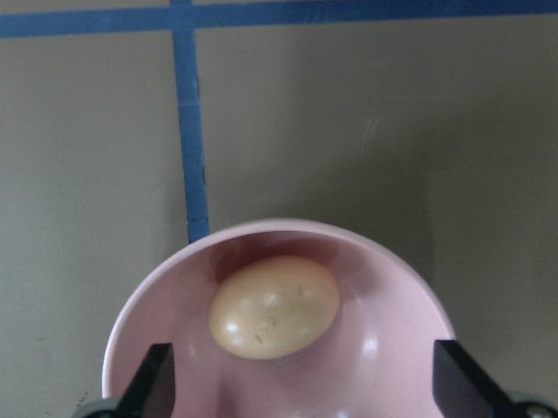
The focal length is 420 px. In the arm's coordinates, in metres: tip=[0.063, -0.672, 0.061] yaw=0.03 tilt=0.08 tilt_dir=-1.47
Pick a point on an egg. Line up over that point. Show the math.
Egg: at (277, 303)
Where the gripper would land: (295, 324)
Offset right in the image: about -0.008 m
Offset up in the image: about 0.009 m
Image right, in the arm's axes = (cos(yaw), sin(yaw)) = (cos(0.03), sin(0.03)) = (1.000, 0.030)
Image up, in the arm's axes = (-sin(yaw), cos(yaw)) = (-0.030, 1.000)
Move = offset right * image right + offset up * image up = -0.008 * (1.000, 0.030) + 0.009 * (-0.030, 1.000) = (-0.008, 0.009) m
New position = tip + move = (0.063, -0.672) + (-0.008, 0.009) = (0.055, -0.663) m
Length of the move = sqrt((-0.008)^2 + 0.009^2) = 0.012 m
Lined up before moving (within 0.02 m)? 0.012 < 0.02, so yes
